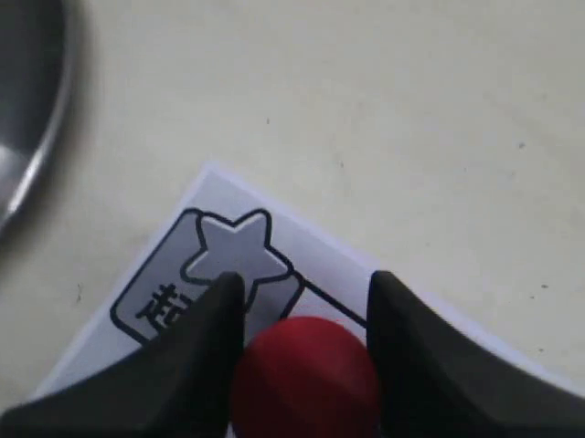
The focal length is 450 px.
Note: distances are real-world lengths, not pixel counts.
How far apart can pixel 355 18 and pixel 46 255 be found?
0.513ft

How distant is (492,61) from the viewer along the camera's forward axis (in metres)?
0.189

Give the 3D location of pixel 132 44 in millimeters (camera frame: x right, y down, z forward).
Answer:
(-67, -67, 192)

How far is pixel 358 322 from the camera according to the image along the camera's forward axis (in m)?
0.159

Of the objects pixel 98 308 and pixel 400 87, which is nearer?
pixel 98 308

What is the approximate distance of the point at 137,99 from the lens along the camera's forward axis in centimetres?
18.5

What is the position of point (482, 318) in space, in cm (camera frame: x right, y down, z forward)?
(6.7, 4.2, 16.0)

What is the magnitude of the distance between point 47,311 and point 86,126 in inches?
2.84

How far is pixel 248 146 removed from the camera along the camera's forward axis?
0.179m

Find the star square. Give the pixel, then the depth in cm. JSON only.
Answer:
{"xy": [233, 251], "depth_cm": 16.7}

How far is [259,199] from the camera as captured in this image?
0.172 m

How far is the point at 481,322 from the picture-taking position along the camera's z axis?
0.523 ft

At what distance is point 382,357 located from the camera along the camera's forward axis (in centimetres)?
10.3

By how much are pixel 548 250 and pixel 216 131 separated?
0.133 metres

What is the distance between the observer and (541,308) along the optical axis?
0.161m

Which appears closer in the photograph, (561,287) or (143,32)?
(561,287)

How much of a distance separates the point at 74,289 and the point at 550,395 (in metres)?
0.152

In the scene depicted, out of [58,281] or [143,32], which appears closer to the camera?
[58,281]
